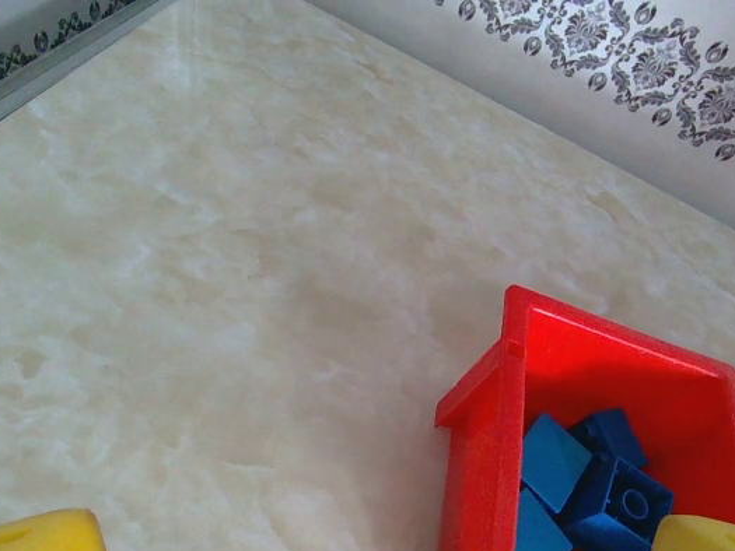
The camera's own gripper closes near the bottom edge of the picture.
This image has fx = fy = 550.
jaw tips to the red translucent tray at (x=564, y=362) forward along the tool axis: 0.164 m.
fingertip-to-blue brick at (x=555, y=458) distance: 0.184 m.
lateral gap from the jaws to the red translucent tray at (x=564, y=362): Right 0.090 m.
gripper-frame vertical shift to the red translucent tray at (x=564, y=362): Down 0.054 m.
